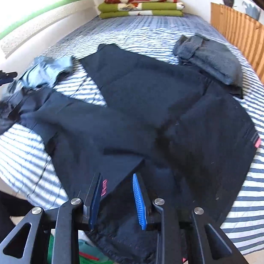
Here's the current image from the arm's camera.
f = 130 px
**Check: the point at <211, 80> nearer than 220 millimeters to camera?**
no

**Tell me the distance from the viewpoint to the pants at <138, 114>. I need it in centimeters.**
Around 28 centimeters.

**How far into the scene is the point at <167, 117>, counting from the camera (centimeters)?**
About 26 centimeters.

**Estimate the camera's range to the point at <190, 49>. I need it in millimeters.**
Roughly 267 millimeters.

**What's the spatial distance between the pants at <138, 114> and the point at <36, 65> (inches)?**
Just about 23 inches.

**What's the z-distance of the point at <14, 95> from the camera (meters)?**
0.36 meters or so.

